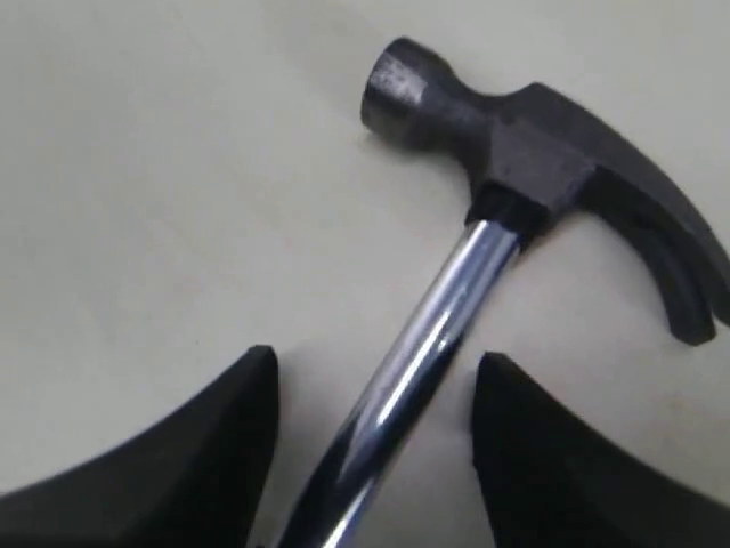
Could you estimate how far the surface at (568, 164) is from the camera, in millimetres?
118
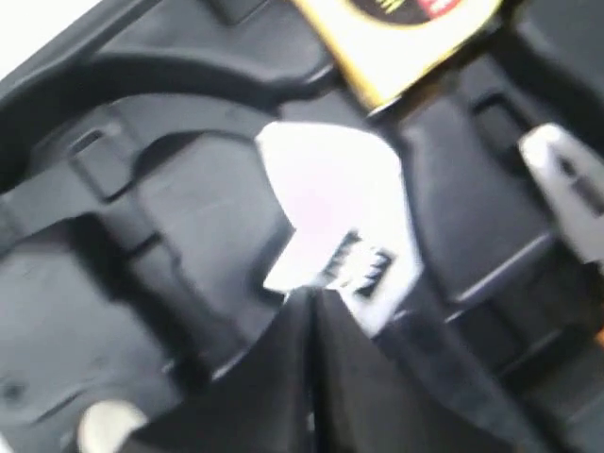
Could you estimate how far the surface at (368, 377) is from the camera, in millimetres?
76
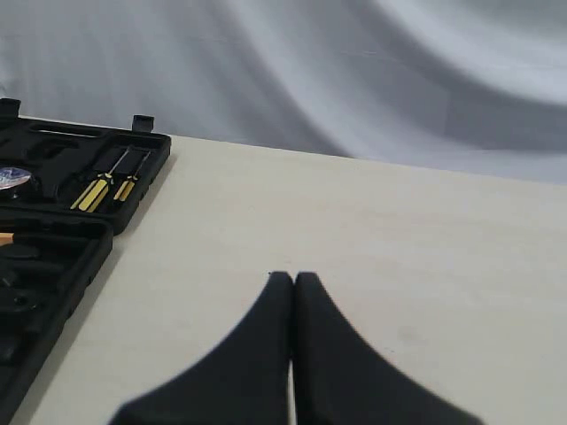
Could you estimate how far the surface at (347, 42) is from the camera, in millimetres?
958
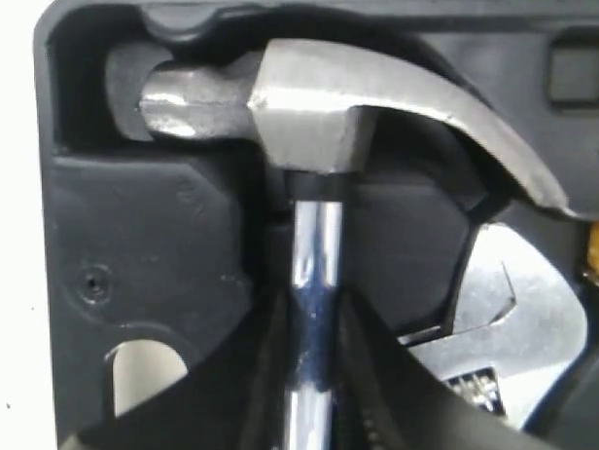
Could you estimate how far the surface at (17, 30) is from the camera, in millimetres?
139
